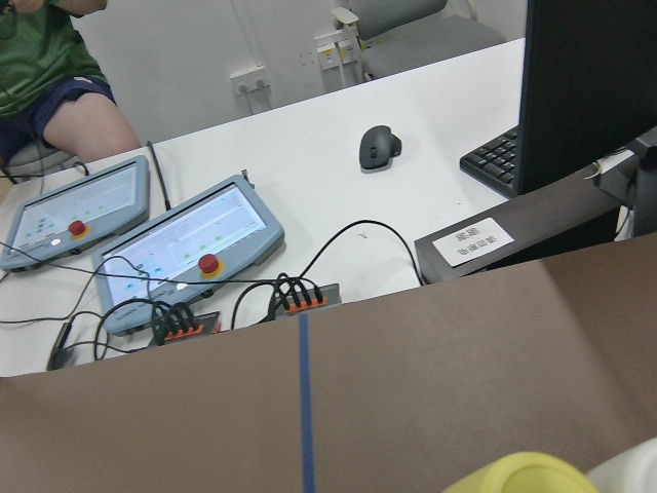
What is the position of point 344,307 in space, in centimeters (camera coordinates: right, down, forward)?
(1.5, 6.6, 49.8)

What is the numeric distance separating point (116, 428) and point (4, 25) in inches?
47.05

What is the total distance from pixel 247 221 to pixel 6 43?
37.82 inches

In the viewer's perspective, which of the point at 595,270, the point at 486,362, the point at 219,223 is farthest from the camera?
the point at 219,223

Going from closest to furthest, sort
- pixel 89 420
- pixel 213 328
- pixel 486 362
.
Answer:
pixel 486 362, pixel 89 420, pixel 213 328

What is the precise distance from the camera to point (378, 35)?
6.726 ft

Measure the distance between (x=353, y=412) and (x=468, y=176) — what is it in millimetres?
466

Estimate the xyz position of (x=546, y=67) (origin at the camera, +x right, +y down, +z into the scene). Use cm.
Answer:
(18.1, -14.8, 39.5)

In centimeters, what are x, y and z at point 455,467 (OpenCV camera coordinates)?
(9.6, 17.0, 36.2)

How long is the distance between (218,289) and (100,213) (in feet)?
1.18

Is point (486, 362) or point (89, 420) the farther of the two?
point (89, 420)

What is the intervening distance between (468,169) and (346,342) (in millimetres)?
407

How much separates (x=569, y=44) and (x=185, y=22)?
2.04 m

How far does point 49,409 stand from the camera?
50.6 cm

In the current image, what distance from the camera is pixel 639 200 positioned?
1.886 feet

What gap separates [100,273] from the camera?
0.77 metres

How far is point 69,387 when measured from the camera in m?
0.52

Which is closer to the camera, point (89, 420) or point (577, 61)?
point (577, 61)

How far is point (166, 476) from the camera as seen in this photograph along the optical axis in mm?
419

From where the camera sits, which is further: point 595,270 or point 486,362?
point 595,270

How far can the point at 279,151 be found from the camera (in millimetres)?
949

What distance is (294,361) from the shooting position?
1.537ft

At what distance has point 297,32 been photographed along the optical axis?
2.14 metres
